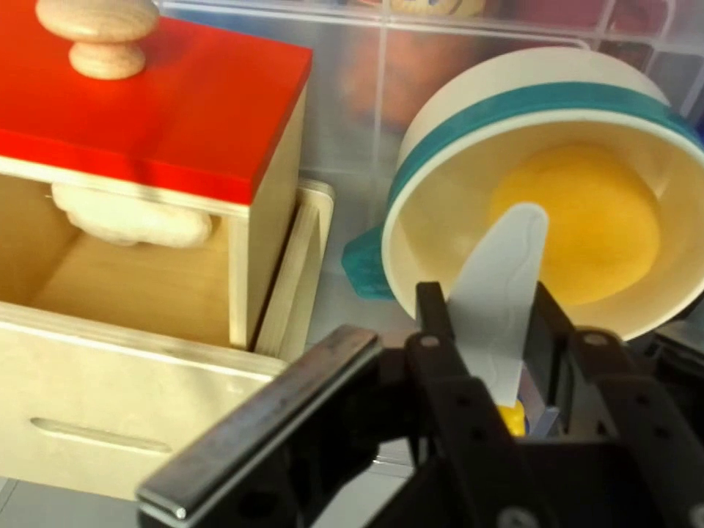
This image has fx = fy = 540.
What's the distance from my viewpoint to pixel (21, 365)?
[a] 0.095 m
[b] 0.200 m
[b]
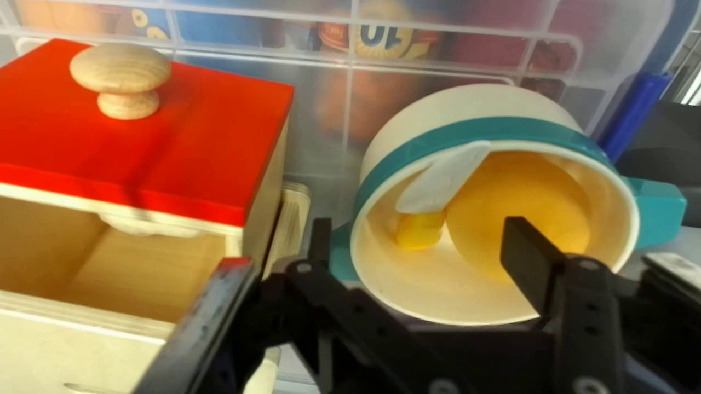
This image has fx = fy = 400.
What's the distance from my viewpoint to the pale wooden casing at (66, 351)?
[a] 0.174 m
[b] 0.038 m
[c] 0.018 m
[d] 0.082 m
[a]
